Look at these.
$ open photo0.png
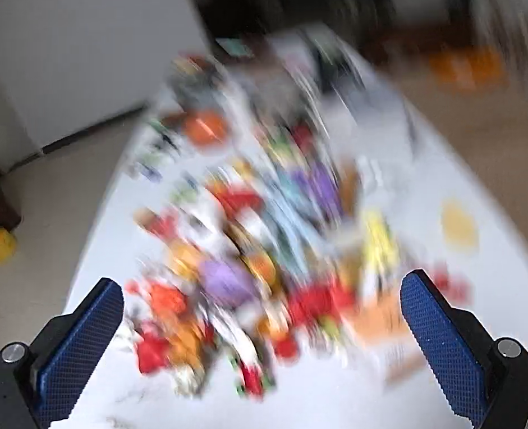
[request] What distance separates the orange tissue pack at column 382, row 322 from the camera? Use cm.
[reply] 36.0 centimeters
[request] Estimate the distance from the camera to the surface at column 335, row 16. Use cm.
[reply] 435.7 centimeters
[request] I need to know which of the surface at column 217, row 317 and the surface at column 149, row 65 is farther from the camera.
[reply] The surface at column 149, row 65
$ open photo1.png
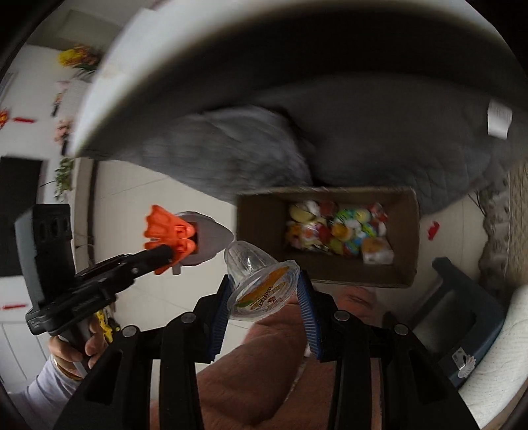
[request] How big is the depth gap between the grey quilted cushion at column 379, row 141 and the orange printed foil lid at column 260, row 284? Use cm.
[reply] 10.9 centimeters
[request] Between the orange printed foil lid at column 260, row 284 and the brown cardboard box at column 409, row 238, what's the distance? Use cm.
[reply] 40.5 centimeters
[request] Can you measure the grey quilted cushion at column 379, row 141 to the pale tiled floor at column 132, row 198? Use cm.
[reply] 165.2 centimeters
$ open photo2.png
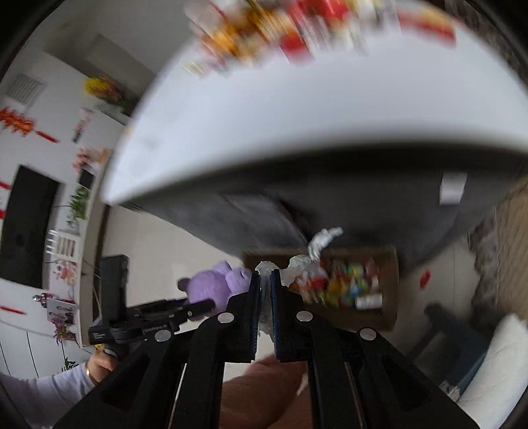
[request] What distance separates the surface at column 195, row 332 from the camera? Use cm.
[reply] 6.6 centimeters
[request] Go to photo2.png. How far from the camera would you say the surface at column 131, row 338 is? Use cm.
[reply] 16.0 centimeters
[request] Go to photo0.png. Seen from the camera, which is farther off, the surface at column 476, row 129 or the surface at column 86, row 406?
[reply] The surface at column 476, row 129
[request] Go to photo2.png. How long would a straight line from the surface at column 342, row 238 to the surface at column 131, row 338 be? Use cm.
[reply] 44.8 centimeters
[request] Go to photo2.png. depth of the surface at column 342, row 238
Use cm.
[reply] 45.3 centimeters
